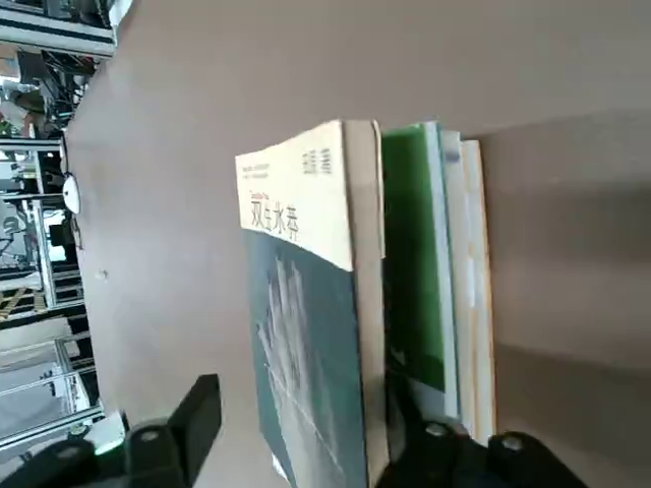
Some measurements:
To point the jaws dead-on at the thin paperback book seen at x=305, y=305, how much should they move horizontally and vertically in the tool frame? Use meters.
left 0.002m and up 0.022m
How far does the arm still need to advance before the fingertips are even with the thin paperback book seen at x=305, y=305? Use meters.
0.034m
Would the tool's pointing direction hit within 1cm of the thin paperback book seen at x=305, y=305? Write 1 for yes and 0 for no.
0
